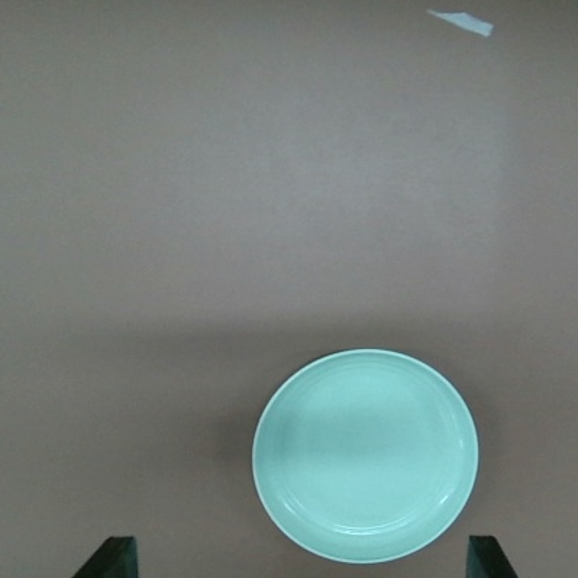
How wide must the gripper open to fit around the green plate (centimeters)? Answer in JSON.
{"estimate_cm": 19.6}
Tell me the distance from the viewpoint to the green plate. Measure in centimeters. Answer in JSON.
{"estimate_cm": 51.0}
